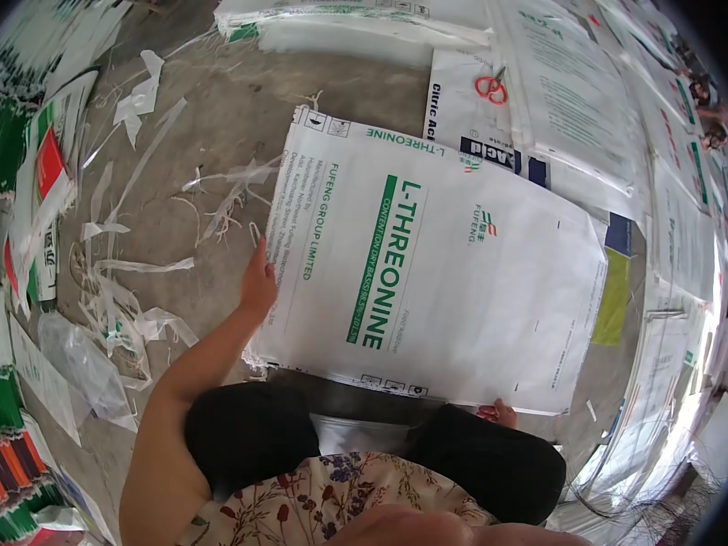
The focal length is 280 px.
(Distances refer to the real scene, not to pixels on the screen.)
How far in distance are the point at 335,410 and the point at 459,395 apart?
29.7cm

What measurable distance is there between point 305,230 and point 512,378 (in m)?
0.60

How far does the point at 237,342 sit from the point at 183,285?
0.32 meters

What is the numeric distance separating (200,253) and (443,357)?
619mm

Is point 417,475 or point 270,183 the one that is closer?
point 417,475

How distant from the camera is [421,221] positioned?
1.907 feet

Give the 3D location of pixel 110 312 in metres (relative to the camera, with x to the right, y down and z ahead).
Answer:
(-0.727, 0.104, 0.554)

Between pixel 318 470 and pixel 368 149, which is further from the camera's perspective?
pixel 368 149

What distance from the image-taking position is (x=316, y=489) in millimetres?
198

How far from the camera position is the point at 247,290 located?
47.4cm

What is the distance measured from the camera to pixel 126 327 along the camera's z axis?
0.58 m

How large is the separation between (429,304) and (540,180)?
0.43 metres

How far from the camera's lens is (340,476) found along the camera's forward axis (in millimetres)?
226

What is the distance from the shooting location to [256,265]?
1.651ft

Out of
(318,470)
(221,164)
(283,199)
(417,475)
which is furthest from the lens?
(221,164)

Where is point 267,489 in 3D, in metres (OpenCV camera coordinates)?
(-0.083, 0.196, 0.186)

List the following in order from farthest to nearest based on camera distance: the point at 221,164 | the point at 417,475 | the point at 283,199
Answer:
1. the point at 221,164
2. the point at 283,199
3. the point at 417,475

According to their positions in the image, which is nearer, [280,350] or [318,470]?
[318,470]

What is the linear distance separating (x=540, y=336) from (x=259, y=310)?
25.80 inches

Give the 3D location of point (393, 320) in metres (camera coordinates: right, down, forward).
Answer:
(0.063, 0.100, 0.589)

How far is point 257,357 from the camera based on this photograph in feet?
1.81

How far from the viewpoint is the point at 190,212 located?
0.59 meters

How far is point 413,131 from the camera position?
58.9 centimetres
